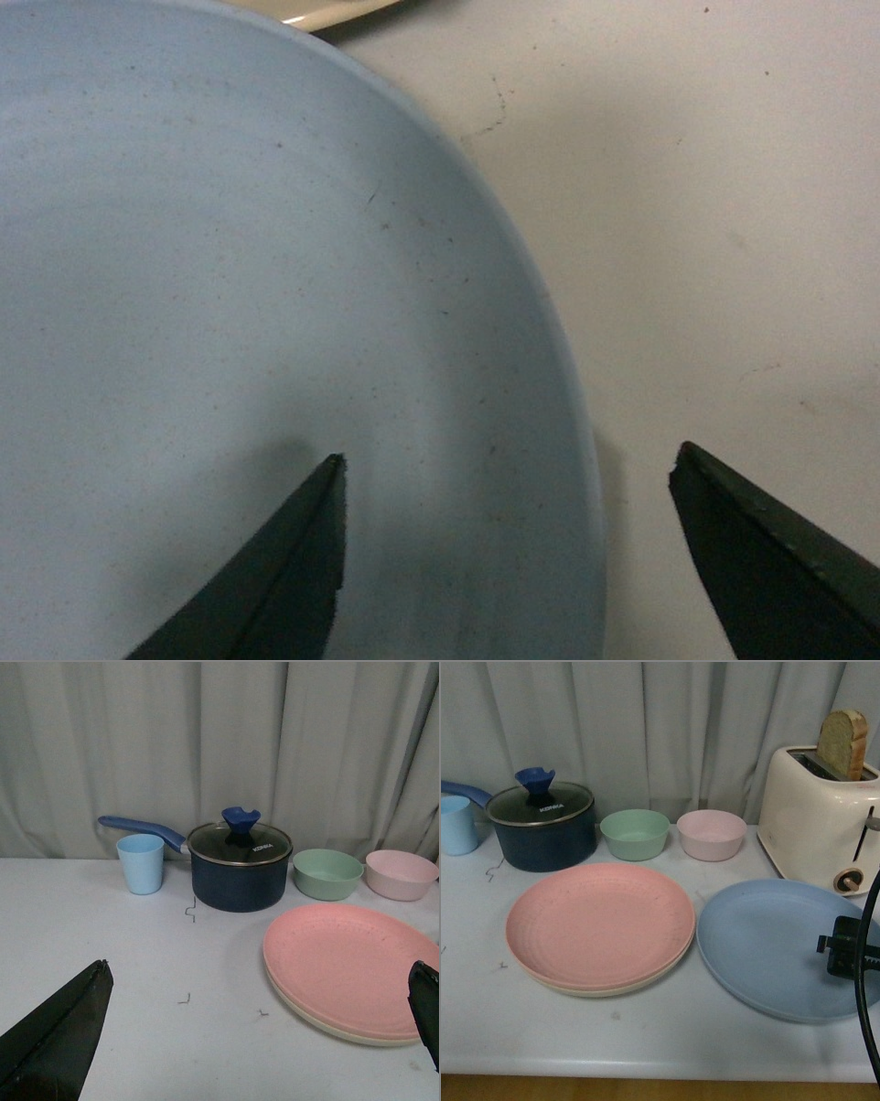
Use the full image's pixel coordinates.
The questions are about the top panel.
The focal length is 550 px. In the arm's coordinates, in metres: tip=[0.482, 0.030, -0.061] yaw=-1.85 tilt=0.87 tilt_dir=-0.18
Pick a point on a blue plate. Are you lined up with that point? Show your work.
Blue plate: pixel (246, 304)
Spot straight below the gripper: (483, 459)
Gap right in the image ≈ -0.051 m
Gap up in the image ≈ 0.034 m
Image right, in the arm's axes = (cos(yaw), sin(yaw)) = (cos(-1.85), sin(-1.85)) = (-0.276, -0.961)
Image up, in the arm's axes = (-sin(yaw), cos(yaw)) = (0.961, -0.276)
Move = gap right * image right + gap up * image up = -0.051 * (-0.276, -0.961) + 0.034 * (0.961, -0.276) = (0.047, 0.040) m
Target = tip + move = (0.482, 0.030) + (0.047, 0.040) = (0.529, 0.070) m
Length of the move = sqrt(0.047^2 + 0.040^2) = 0.062 m
Lined up (within 0.02 m)? 0.062 >= 0.02, so no
